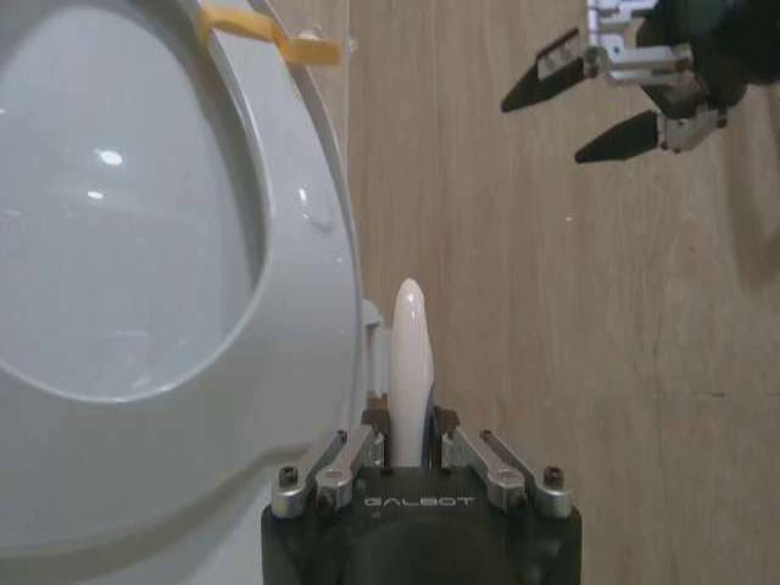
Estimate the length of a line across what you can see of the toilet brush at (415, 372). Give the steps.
Real size ≈ 2.0 cm
Endpoints: (389, 372), (433, 373)
Size in pixels = √((433 − 389)² + (373 − 372)²) = 44 px
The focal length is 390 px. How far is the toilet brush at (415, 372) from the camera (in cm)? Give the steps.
Distance from the camera = focal length × real size / size in pixels = 390 × 2.0 / 44 = 17.7 cm
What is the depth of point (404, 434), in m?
0.172
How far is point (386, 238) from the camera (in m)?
0.787
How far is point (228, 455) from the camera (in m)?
0.269
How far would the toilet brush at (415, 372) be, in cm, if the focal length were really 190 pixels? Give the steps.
Distance from the camera = focal length × real size / size in pixels = 190 × 2.0 / 44 = 8.6 cm
